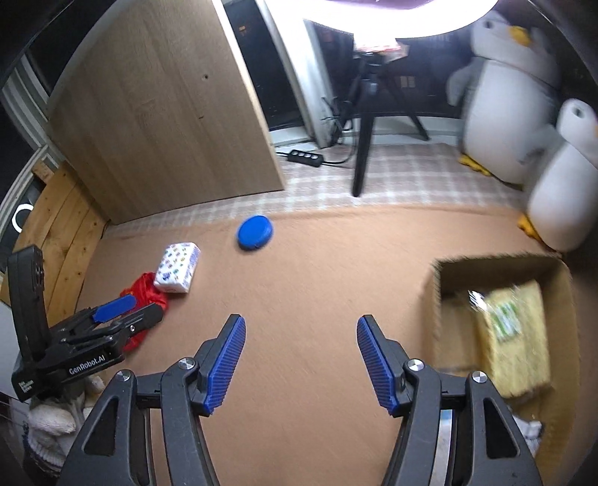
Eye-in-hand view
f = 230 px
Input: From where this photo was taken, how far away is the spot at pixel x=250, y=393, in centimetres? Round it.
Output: Its depth is about 22 cm.
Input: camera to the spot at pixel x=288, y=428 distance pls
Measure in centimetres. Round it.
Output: Depth: 19 cm.
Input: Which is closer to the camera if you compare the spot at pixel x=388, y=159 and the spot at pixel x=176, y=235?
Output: The spot at pixel x=388, y=159 sits closer.
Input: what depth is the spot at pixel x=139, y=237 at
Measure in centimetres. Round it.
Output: I'd estimate 43 cm.
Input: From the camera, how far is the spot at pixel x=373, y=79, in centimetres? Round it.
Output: About 21 cm from the camera.
